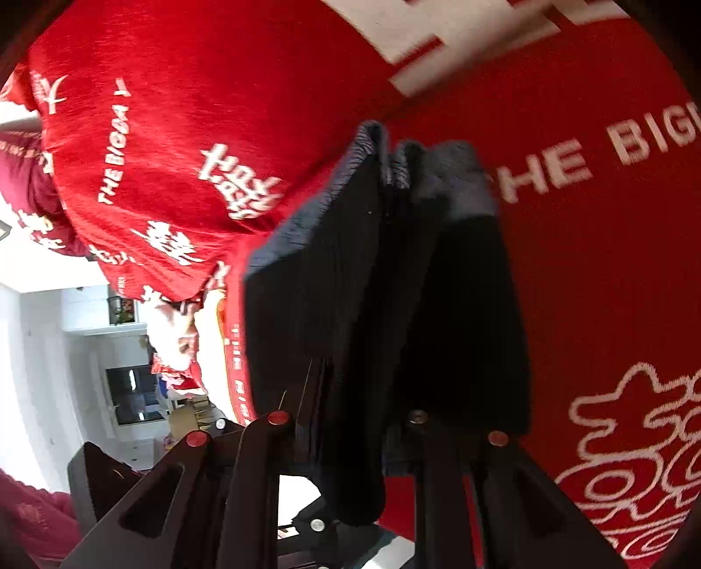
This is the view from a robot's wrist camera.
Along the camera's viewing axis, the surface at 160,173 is 33.8 cm out.
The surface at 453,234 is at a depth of 13.1 cm.
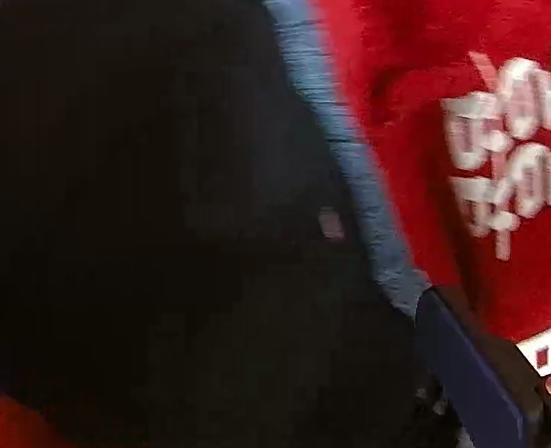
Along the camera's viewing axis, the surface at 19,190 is 10.6 cm out.
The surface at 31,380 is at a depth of 11.5 cm.
